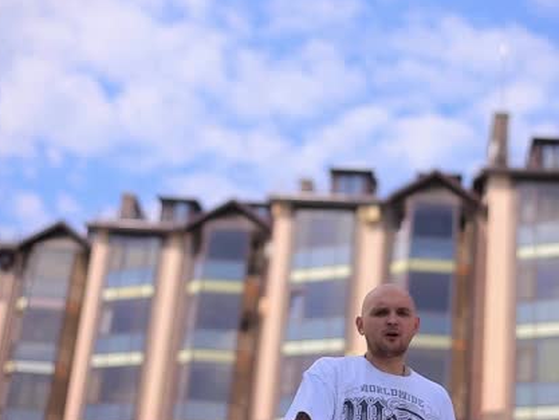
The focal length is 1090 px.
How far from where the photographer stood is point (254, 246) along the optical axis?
4700 centimetres

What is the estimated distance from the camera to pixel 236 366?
146 ft

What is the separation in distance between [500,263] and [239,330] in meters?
11.2

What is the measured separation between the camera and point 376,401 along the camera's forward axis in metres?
4.96

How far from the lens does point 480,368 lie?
39523 millimetres

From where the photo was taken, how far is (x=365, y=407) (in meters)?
4.93

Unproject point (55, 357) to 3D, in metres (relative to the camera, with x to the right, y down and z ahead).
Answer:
(-9.72, 6.41, 48.05)

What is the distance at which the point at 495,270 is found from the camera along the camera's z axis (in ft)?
133

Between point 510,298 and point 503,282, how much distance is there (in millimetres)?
687

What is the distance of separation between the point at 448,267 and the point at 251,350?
9.05 meters

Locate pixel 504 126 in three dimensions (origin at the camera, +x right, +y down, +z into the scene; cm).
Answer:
(907, -335, 4375)

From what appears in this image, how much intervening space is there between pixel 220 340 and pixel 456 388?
1022 cm

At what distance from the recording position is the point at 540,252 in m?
39.9

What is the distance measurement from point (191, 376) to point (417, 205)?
37.4 ft

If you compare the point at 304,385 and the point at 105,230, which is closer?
the point at 304,385

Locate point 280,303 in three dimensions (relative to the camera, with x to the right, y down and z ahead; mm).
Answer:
(56, 3788, 44242)

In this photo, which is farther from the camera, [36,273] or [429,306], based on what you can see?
[36,273]

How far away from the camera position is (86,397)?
152 ft

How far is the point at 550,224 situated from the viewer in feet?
132

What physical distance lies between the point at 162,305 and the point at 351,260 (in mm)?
8683

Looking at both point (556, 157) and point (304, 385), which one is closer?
point (304, 385)

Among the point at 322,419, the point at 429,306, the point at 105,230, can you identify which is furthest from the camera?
the point at 105,230

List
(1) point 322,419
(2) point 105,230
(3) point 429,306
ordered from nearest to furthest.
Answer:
(1) point 322,419 < (3) point 429,306 < (2) point 105,230
